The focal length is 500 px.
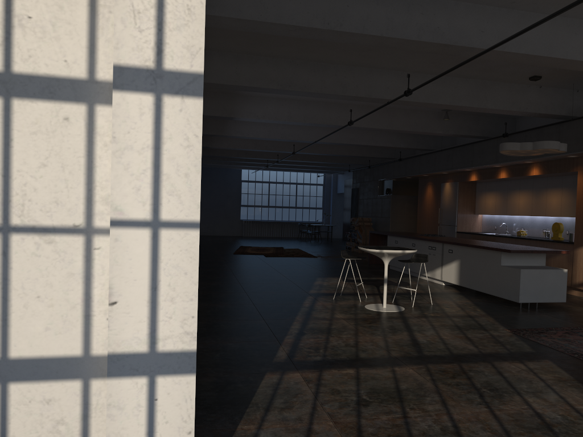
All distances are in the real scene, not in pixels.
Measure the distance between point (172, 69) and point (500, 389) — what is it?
3.72m

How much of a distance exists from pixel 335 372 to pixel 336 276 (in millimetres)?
6988

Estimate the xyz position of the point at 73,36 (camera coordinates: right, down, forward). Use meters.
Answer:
(-1.13, -0.91, 2.37)

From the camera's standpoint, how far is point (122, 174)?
91.4 inches

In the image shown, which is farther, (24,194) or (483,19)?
(483,19)

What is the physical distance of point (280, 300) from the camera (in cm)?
832

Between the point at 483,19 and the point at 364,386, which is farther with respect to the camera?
the point at 483,19

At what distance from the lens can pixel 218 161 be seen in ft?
70.6

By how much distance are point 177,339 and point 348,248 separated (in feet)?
56.4

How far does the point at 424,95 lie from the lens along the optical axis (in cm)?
888

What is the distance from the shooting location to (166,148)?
2363mm

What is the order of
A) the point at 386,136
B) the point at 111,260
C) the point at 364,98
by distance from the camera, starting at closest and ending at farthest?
1. the point at 111,260
2. the point at 364,98
3. the point at 386,136

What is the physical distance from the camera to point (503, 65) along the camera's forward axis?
821 centimetres

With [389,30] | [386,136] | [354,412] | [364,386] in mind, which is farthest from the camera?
[386,136]

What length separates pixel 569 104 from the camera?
9.61 m

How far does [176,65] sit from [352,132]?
12.6m

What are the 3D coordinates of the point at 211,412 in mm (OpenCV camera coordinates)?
(-737, 1335, 3669)

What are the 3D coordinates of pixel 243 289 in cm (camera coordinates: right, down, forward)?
(-128, 111, 931)

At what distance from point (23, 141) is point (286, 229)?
2508 cm

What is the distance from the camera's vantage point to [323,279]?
36.3 feet

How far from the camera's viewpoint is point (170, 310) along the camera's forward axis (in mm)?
2400

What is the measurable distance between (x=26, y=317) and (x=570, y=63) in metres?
6.60
